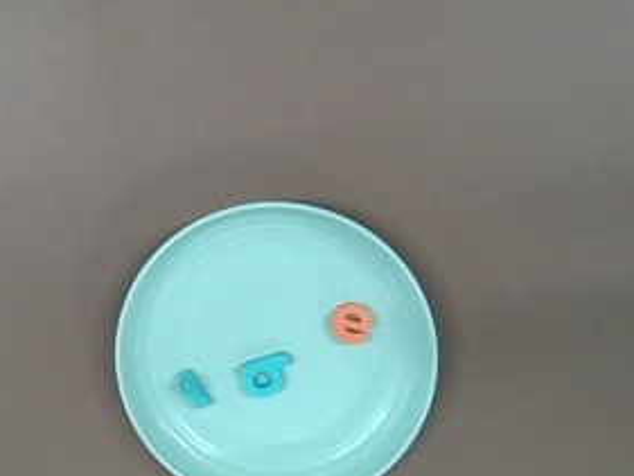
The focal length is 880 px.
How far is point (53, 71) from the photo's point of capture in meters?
0.53

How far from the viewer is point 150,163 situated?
0.54 meters

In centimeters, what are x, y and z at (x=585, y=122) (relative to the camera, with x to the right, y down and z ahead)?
(15.9, -7.0, 55.3)

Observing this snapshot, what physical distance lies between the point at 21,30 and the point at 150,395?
0.813 ft

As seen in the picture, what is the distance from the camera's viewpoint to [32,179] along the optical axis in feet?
1.78

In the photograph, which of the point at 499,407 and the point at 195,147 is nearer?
the point at 195,147

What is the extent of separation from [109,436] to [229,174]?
19.3 centimetres

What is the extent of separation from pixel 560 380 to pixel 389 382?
107 mm

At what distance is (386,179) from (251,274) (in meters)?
0.10

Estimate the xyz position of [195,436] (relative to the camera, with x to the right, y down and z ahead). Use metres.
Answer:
(-0.080, 0.129, 0.568)

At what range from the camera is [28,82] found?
53.2 centimetres

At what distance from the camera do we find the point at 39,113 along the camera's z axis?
53.6 cm

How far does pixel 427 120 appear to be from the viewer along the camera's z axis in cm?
54.8

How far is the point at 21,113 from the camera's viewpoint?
1.756ft

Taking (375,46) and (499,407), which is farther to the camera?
(499,407)

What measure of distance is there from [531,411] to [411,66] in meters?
0.23

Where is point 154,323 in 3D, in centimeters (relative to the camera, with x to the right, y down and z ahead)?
(-10.5, 5.5, 55.3)

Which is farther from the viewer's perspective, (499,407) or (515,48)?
(499,407)

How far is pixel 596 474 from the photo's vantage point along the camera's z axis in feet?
1.93

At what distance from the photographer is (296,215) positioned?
1.764ft

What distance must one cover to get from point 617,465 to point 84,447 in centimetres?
34.2
